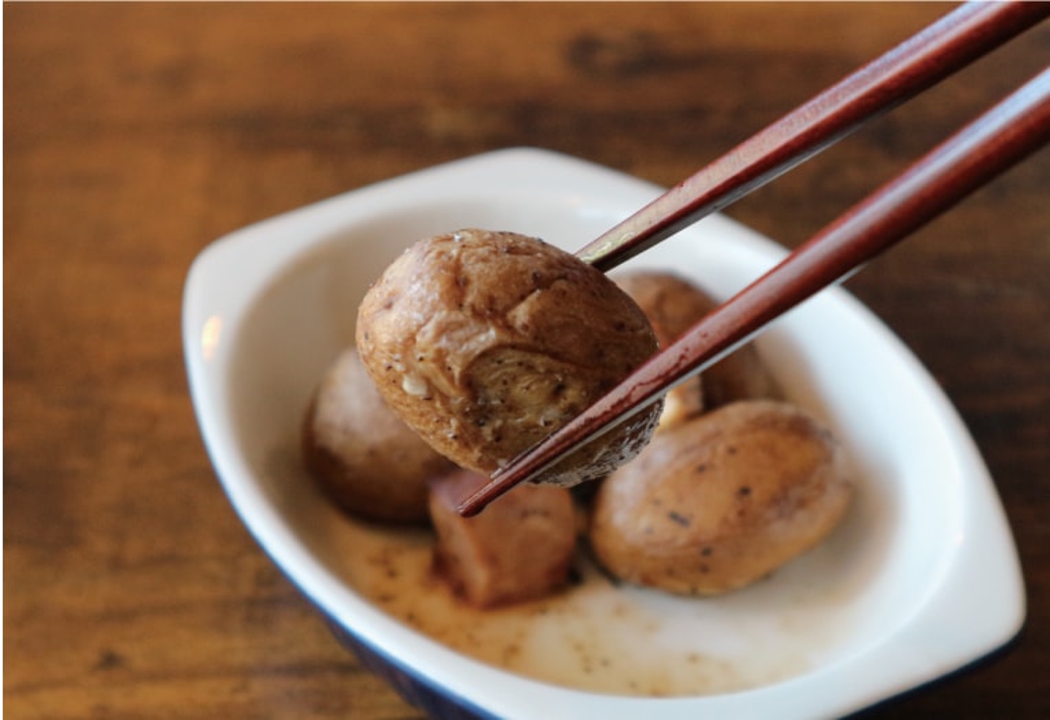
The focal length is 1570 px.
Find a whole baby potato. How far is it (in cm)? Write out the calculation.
Location: (503, 351)
Edge pixels: (366, 298), (657, 408)
Size in pixels = sqrt((657 - 366)^2 + (408 - 298)^2) = 311 px
Actual size ≈ 4.0 cm
Distance = focal length * actual size / size in pixels = 1570 * 4.0 / 311 = 20.2 cm
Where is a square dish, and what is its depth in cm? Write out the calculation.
Location: (602, 630)
Edge pixels: (183, 334), (1014, 623)
Size in pixels = sqrt((1014 - 183)^2 + (623 - 334)^2) = 880 px
Actual size ≈ 16.4 cm
Distance = focal length * actual size / size in pixels = 1570 * 16.4 / 880 = 29.3 cm
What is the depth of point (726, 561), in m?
0.278
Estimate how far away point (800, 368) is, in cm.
32.1
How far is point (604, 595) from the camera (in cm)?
30.0
